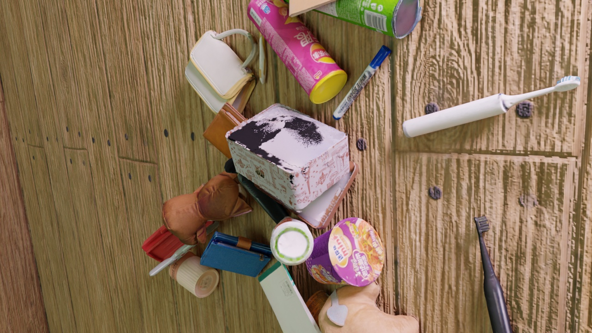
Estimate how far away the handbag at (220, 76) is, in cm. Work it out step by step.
Endpoints: (215, 31), (215, 113)
Physical size ≈ 16.8 cm
Size in the image = 113 − 31 = 82 px
Focal length ≈ 420 px
Distance = focal length × physical size / size in the image = 420 × 16.8 / 82 = 86.0 cm
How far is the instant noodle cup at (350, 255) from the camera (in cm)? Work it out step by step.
Endpoints: (306, 260), (384, 260)
Physical size ≈ 13.2 cm
Size in the image = 384 − 306 = 78 px
Distance = focal length × physical size / size in the image = 420 × 13.2 / 78 = 71.1 cm
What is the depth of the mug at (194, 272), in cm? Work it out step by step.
Endpoints: (175, 262), (214, 291)
Physical size ≈ 12.4 cm
Size in the image = √((214 − 175)² + (291 − 262)²) = 49 px
Distance = focal length × physical size / size in the image = 420 × 12.4 / 49 = 106.3 cm
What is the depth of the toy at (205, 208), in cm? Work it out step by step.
Endpoints: (164, 225), (239, 187)
Physical size ≈ 18.3 cm
Size in the image = √((239 − 164)² + (225 − 187)²) = 84 px
Distance = focal length × physical size / size in the image = 420 × 18.3 / 84 = 91.5 cm
